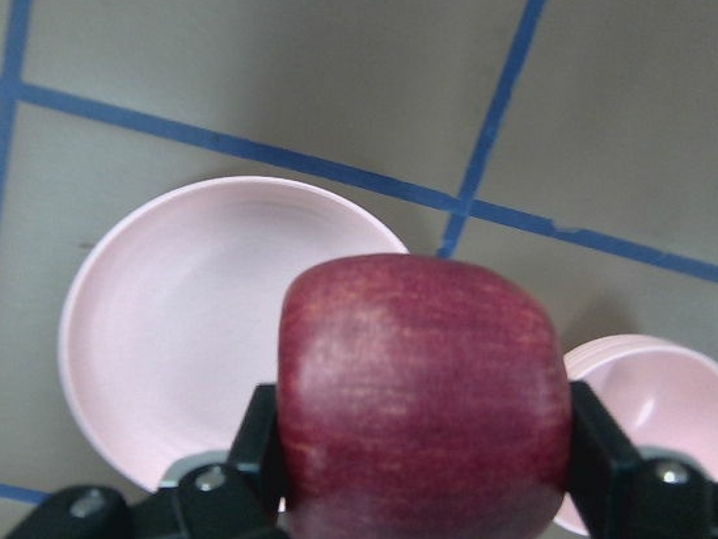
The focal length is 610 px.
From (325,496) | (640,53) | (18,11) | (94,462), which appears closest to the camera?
(325,496)

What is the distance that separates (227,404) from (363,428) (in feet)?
0.854

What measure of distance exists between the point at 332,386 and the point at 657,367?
296 mm

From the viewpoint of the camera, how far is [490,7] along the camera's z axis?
30.8 centimetres

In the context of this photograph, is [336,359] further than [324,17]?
No

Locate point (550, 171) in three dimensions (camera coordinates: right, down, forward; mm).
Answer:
(106, -55, 337)

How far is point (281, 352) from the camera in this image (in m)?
0.139

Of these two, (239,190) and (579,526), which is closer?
(239,190)

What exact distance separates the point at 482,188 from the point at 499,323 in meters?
0.213

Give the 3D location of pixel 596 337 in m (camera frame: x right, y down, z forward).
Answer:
(0.146, 0.042, 0.374)

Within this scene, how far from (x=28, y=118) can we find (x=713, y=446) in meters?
0.421

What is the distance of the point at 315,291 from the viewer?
0.142 meters

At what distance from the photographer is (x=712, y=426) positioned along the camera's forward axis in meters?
0.355

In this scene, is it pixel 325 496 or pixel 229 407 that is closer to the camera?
pixel 325 496

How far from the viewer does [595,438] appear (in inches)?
4.85

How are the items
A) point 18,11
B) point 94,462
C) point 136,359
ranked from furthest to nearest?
point 94,462 → point 136,359 → point 18,11

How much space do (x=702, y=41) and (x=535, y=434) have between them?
0.285m

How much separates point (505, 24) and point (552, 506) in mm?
252

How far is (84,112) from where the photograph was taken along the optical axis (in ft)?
1.030

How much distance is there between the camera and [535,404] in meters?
0.130

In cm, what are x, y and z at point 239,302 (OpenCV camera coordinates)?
(-6.7, 1.8, 34.6)

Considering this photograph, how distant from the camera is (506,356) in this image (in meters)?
0.131

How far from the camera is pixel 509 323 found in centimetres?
13.7
